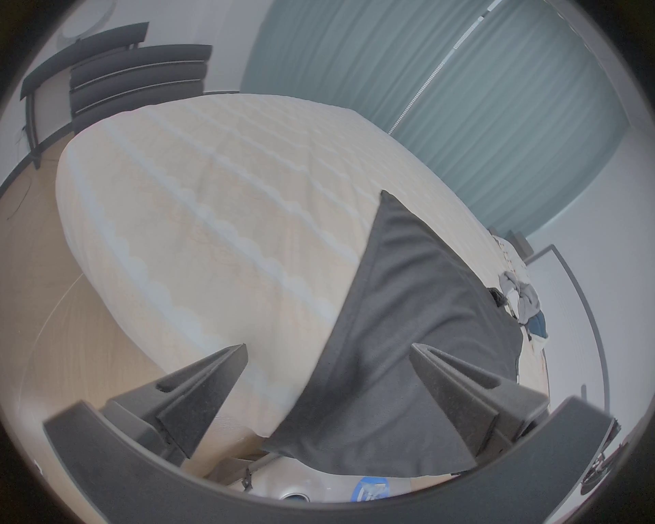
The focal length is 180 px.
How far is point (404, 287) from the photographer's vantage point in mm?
206

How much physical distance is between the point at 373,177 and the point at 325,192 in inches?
7.03

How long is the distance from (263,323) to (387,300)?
128 millimetres

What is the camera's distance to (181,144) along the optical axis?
16.3 cm

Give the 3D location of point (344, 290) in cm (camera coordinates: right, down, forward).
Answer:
(1.7, 2.8, 17.1)

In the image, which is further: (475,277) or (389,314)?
(475,277)

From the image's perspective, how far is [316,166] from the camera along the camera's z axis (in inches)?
10.60

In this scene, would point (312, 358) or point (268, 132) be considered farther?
point (268, 132)

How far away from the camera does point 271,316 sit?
126 millimetres

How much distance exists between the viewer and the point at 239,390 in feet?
0.306

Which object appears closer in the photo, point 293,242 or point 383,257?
point 293,242

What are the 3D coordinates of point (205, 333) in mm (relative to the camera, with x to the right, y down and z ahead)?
(-82, 48, 99)

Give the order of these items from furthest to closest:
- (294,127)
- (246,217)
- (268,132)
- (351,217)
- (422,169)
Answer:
(422,169) → (294,127) → (268,132) → (351,217) → (246,217)

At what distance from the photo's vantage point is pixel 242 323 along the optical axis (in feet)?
0.372

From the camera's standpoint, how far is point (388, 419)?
11.6 centimetres

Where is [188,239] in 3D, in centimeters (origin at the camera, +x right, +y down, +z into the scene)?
(-11.2, -1.8, 12.0)

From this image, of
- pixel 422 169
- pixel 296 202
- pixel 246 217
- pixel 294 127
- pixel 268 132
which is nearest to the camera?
pixel 246 217

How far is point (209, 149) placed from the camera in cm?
18.3

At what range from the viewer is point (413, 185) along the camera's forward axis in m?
0.501

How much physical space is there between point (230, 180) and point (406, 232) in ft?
0.867

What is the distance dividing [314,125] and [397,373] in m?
0.544

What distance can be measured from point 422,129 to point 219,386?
1.742 meters

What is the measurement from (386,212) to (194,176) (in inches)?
10.94
